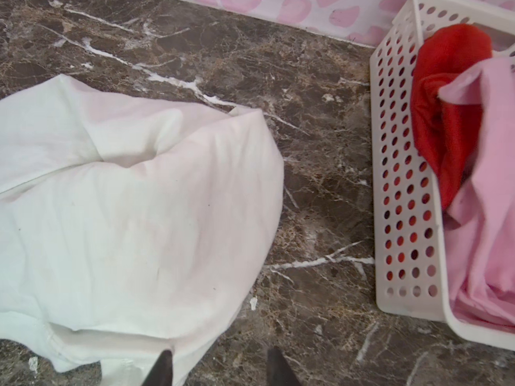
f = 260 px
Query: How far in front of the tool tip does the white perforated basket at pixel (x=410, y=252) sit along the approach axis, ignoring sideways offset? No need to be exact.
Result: 13 centimetres
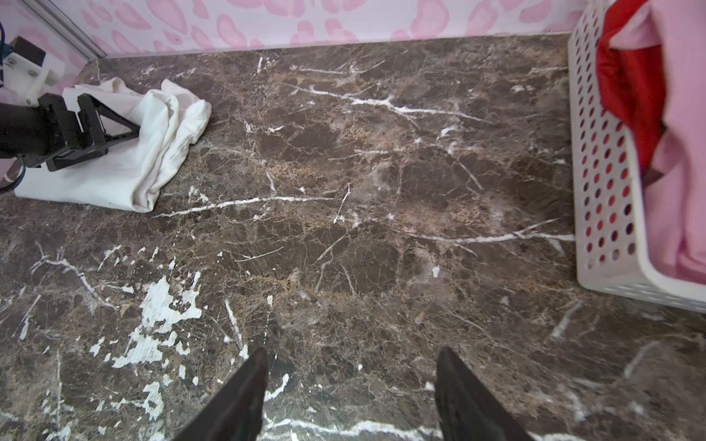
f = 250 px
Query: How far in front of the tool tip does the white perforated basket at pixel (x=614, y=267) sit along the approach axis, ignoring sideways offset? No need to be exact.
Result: 10 centimetres
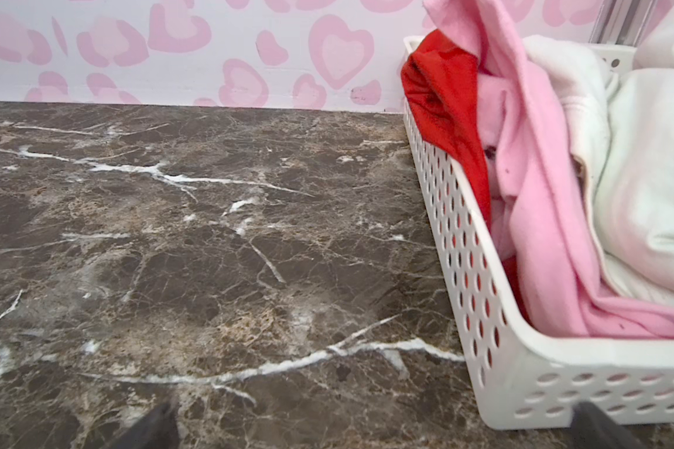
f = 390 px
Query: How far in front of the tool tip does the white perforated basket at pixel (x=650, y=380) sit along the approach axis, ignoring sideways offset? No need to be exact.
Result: 4 centimetres
